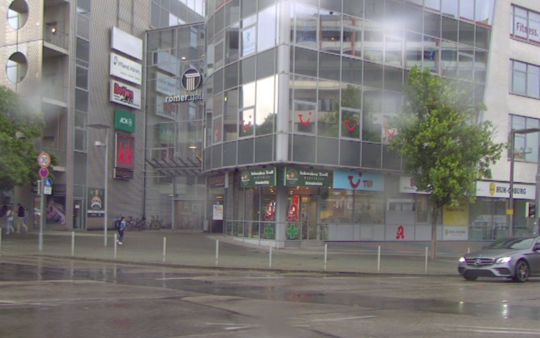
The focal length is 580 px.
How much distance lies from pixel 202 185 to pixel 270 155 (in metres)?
20.0

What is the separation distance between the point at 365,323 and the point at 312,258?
50.9ft

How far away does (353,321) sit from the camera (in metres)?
8.69

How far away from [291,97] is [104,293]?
20.7 m

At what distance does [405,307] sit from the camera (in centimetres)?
1038

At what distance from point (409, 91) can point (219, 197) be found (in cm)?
1745

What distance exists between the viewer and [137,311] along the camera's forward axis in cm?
4632

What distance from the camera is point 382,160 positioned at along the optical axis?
34094mm

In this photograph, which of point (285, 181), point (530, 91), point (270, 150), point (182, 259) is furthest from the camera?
point (530, 91)

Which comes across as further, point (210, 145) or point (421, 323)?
point (210, 145)

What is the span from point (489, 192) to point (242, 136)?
67.7 feet

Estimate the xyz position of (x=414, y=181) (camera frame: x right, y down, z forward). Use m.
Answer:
(7.53, 0.71, 32.28)

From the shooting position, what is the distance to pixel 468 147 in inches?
1203

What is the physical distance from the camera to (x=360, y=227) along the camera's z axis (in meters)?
35.5

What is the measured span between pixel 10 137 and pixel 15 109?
1.65 m

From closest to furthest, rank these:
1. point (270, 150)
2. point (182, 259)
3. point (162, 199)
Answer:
point (182, 259) < point (270, 150) < point (162, 199)

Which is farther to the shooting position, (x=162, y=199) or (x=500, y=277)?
(x=162, y=199)

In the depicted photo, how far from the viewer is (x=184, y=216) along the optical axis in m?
55.0

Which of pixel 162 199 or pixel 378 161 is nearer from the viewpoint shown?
pixel 378 161

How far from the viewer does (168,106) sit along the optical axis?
46.7 m

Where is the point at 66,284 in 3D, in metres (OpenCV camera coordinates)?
(-4.29, 2.33, 11.63)

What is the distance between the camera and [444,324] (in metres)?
8.69

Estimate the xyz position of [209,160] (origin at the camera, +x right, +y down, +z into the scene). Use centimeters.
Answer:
(-368, -49, 3509)
